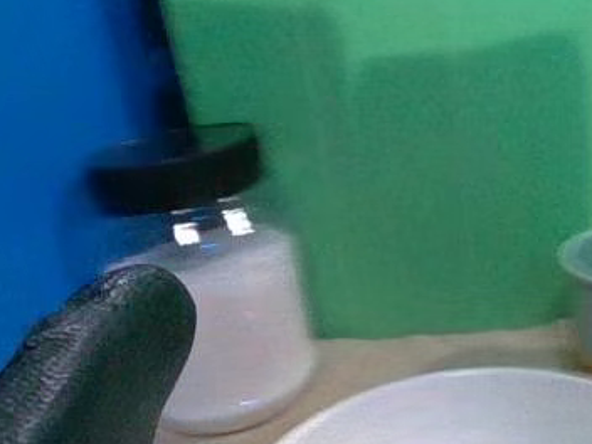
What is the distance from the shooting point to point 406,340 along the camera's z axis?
463 millimetres

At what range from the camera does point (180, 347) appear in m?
0.10

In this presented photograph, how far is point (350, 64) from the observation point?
0.42 m

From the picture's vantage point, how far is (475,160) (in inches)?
16.59

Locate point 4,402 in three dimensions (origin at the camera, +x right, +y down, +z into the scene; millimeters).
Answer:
(-28, 17, 66)

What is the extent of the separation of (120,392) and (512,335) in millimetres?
405

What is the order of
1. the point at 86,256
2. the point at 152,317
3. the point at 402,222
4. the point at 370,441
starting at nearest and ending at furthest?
1. the point at 152,317
2. the point at 370,441
3. the point at 86,256
4. the point at 402,222

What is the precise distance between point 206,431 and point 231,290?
0.09 metres

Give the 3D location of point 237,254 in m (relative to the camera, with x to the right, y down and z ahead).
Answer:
(-0.031, 0.018, 0.378)

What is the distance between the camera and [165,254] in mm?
380

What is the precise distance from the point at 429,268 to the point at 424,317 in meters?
0.04

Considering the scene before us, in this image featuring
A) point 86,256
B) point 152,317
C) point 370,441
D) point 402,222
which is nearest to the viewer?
point 152,317

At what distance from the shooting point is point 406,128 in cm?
42.3

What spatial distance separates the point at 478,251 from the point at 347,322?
0.10m

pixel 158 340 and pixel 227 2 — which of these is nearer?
pixel 158 340

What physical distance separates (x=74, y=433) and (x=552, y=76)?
384 millimetres

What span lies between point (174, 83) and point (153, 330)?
0.40 metres

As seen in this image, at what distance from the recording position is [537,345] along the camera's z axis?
1.394 ft

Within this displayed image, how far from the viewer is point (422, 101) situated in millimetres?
415

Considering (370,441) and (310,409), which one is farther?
(310,409)

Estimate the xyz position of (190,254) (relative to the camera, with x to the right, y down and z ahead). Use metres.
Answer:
(-0.056, 0.018, 0.376)

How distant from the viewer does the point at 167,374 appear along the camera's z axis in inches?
3.70
